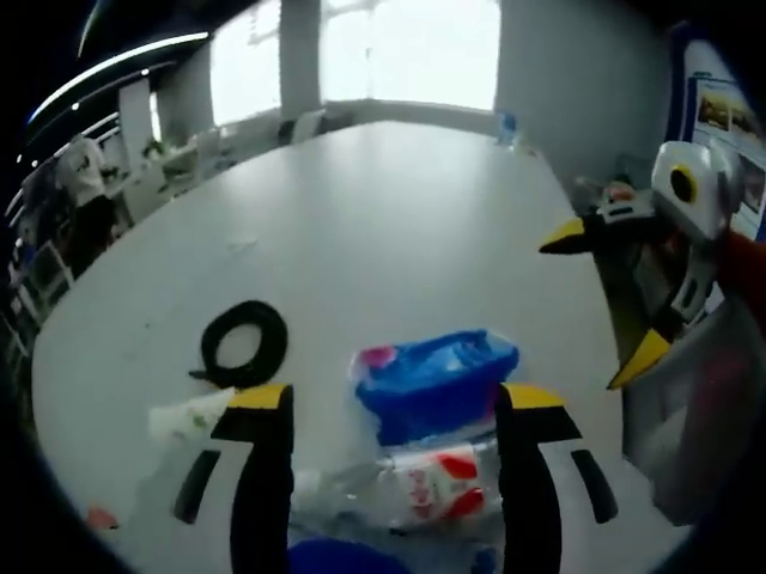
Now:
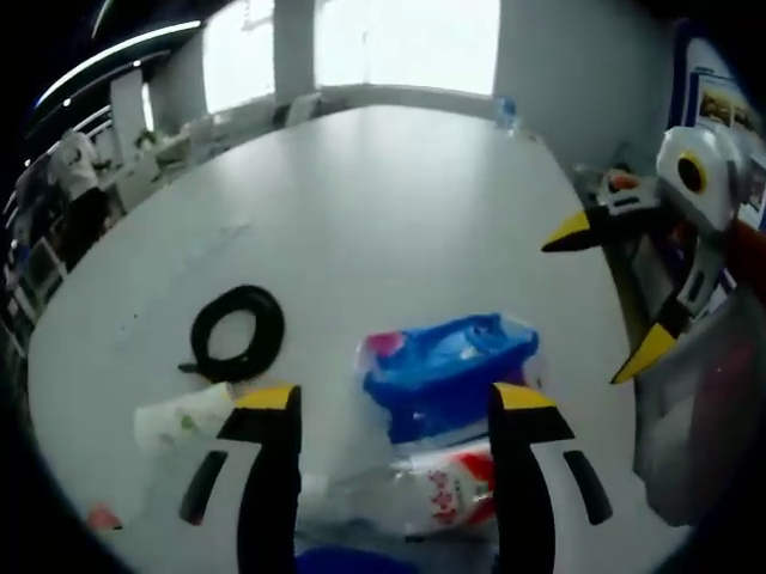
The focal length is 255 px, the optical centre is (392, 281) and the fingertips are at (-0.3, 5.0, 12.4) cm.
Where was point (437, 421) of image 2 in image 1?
[423, 427]
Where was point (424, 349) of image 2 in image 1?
[414, 362]
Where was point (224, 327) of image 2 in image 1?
[232, 338]
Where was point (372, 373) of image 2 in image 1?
[364, 382]
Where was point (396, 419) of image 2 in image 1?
[385, 423]
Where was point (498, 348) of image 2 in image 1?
[481, 361]
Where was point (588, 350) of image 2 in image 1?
[574, 362]
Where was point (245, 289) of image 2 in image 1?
[252, 305]
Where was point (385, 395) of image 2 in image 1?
[375, 401]
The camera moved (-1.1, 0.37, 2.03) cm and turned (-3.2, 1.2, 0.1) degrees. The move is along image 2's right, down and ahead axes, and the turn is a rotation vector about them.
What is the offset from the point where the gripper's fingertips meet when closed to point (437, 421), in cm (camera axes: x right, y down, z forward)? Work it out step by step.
Match in image 1: (423, 427)
Lens distortion: large, but it mostly cancels out here
Without the rotation = (423, 427) rotated by (3.2, -1.2, -0.1) degrees = (417, 408)
Disparity in x = 417 - 437 = -20 px
Pixels from centre = 417 - 392 = 25 px
Depth = (focal length × move right - pixels from centre × move ahead) / disparity = (255 × (-1.1) - 25 × 2.03) / (-20) = (-280.5 - 50.75) / (-20) = -331.25 / (-20) = 16.6 cm
Right of the camera ≈ 3.3 cm
Down from the camera ≈ 10.4 cm
Offset = (right, down, depth) - fingertips = (3.3, 10.4, 16.6) - (-0.3, 5.0, 12.4) = (3.6, 5.4, 4.2) cm
Would closing now pinch that exact spot? no
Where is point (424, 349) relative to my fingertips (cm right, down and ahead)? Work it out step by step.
Match in image 1: (414, 362)
Lens distortion: small
Without the rotation = (414, 362) rotated by (3.2, -1.2, -0.1) degrees = (408, 346)
Disparity in x = 408 - 424 = -16 px
Pixels from centre = 408 - 392 = 16 px
Depth = (focal length × move right - pixels from centre × move ahead) / disparity = (255 × (-1.1) - 16 × 2.03) / (-16) = (-280.5 - 32.48) / (-16) = -312.98 / (-16) = 19.6 cm
Right of the camera ≈ 2.5 cm
Down from the camera ≈ 5.4 cm
Offset = (right, down, depth) - fingertips = (2.5, 5.4, 19.6) - (-0.3, 5.0, 12.4) = (2.8, 0.4, 7.2) cm
Would closing now pinch that exact spot? no
